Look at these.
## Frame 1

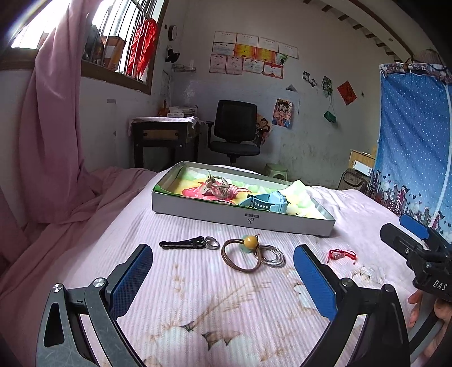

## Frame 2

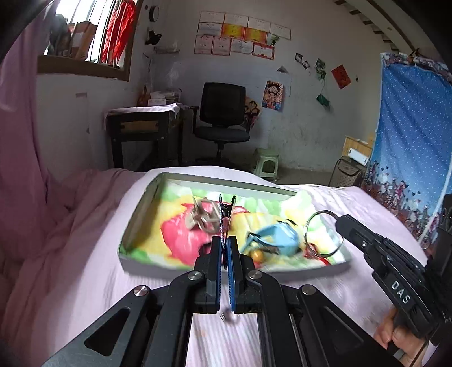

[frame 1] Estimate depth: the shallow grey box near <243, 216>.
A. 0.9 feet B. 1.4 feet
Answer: A.
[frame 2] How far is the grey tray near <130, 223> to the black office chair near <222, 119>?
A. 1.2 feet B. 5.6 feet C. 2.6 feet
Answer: B.
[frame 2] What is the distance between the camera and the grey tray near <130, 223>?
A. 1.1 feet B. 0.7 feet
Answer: B.
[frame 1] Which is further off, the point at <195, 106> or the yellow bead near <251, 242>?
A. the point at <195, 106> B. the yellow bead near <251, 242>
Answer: A.
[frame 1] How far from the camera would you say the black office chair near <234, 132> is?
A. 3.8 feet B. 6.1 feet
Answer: B.
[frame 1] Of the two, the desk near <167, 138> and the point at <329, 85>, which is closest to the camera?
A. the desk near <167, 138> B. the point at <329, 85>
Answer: A.
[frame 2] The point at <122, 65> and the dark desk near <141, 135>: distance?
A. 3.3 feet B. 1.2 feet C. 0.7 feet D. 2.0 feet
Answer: D.
